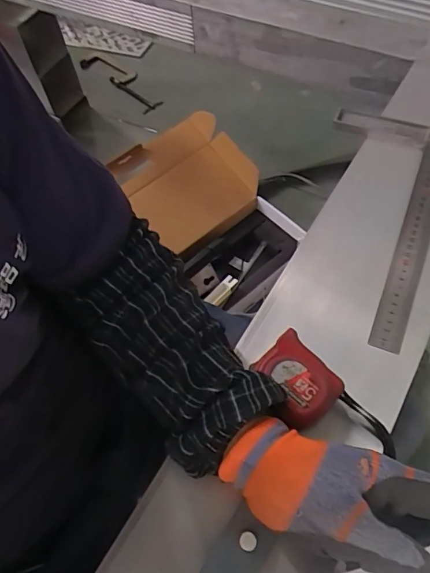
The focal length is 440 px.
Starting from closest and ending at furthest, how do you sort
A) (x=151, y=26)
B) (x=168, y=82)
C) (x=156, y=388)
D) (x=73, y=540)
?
(x=156, y=388), (x=73, y=540), (x=151, y=26), (x=168, y=82)

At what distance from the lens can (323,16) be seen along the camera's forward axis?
2.489ft

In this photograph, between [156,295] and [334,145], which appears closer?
[156,295]

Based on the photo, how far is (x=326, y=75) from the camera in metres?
0.792

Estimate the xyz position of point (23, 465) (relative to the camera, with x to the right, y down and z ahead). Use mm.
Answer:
(-137, 128, 318)

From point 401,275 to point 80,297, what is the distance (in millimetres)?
307

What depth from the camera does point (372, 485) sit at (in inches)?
10.93

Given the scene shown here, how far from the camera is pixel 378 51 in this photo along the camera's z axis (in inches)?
28.21

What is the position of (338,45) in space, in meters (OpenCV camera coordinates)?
(0.204, -0.398, 0.732)

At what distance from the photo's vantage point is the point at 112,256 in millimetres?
383

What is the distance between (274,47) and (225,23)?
4.22 inches

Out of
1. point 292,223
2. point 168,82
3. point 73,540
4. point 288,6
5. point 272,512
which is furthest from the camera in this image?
point 168,82

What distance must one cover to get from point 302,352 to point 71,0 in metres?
0.966

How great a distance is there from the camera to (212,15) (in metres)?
0.824

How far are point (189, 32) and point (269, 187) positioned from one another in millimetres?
476

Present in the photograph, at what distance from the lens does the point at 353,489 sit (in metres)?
0.272

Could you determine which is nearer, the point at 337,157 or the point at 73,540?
the point at 73,540

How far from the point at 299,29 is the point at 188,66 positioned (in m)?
0.964

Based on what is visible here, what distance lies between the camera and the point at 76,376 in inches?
15.58

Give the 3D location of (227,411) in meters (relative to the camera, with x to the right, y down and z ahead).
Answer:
(0.009, 0.086, 0.305)

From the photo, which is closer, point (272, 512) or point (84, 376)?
point (272, 512)

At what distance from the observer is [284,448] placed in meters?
0.299

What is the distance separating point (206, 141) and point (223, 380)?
0.964 meters
